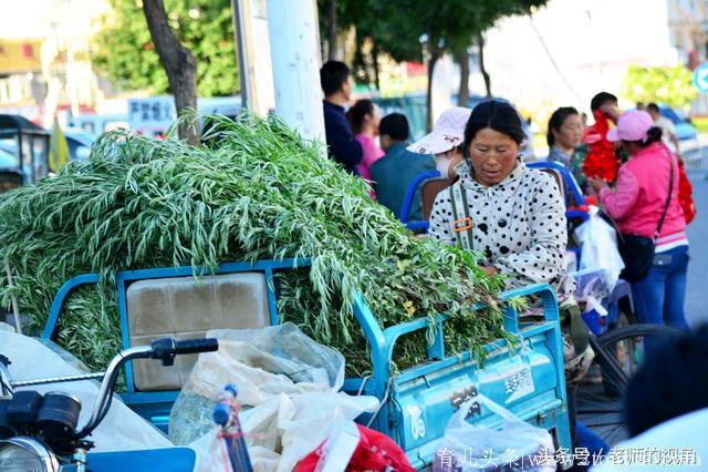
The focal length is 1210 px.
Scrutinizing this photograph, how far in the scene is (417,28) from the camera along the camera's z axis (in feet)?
58.9

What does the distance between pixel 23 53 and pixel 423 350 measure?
4875 centimetres

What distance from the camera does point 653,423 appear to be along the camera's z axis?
66.3 inches

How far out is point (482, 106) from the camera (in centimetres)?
525

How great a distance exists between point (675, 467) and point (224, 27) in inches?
1352

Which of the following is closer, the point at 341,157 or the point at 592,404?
the point at 592,404

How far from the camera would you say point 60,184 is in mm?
4582

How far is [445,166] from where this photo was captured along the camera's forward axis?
23.7 feet

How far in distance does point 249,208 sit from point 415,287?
2.10ft

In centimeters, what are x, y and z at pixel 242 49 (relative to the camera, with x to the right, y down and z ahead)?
(-86, -145, 943)

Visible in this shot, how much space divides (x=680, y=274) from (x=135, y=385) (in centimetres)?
459

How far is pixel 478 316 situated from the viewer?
4.44 meters

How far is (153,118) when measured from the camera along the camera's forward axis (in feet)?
71.9

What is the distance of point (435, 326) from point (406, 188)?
392 cm

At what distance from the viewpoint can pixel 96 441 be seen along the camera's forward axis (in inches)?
148

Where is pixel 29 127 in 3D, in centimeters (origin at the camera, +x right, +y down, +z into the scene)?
(-373, -124, 1395)

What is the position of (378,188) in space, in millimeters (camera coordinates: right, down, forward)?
(168, -318, 8211)

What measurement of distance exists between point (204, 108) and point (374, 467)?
23180 millimetres

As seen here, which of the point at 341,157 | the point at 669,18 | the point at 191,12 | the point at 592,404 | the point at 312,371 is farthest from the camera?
the point at 669,18

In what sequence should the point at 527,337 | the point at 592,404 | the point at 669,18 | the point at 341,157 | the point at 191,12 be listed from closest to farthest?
the point at 527,337 → the point at 592,404 → the point at 341,157 → the point at 191,12 → the point at 669,18

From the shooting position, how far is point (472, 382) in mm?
4344

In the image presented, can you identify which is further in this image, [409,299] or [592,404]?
[592,404]

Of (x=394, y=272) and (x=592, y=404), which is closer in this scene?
(x=394, y=272)
